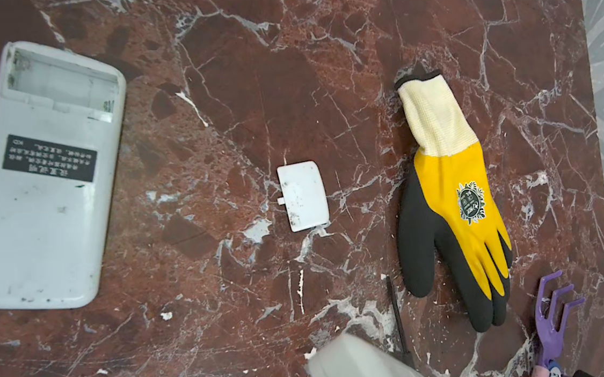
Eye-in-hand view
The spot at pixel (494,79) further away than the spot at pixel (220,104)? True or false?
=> true
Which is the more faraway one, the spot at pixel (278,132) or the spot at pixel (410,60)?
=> the spot at pixel (410,60)
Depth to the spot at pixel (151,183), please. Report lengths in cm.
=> approximately 26.1 cm
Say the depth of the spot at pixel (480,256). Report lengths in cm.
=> approximately 32.4 cm
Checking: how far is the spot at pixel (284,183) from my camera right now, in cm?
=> approximately 28.9 cm
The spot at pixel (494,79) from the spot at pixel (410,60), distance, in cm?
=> approximately 13.4 cm
